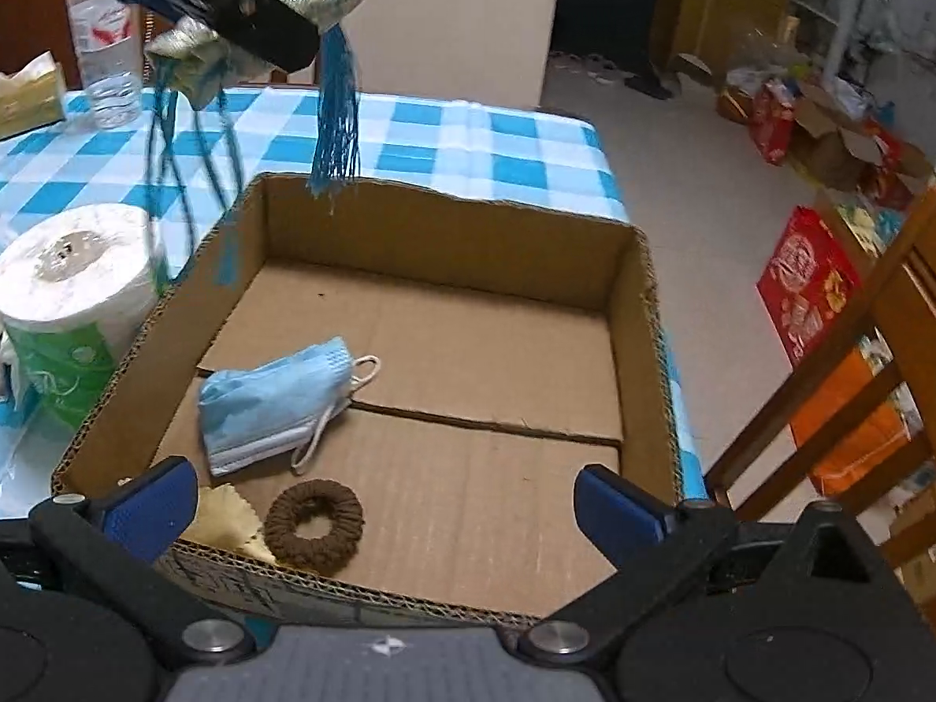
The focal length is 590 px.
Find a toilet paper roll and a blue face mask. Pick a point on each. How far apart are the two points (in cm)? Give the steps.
Toilet paper roll: pixel (77, 285), depth ~ 25.3 cm
Blue face mask: pixel (279, 406), depth ~ 27.6 cm
Gap across the image ~ 11.2 cm
Depth gap = 27.6 - 25.3 = 2.3 cm
Total distance = sqrt(gap across the image**2 + depth gap**2) = sqrt(11.2**2 + 2.3**2) = 11.4 cm
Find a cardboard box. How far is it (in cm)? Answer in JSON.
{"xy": [510, 325], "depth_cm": 36.6}
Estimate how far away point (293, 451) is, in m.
0.292
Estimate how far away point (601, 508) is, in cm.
12.7
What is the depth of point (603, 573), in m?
0.247
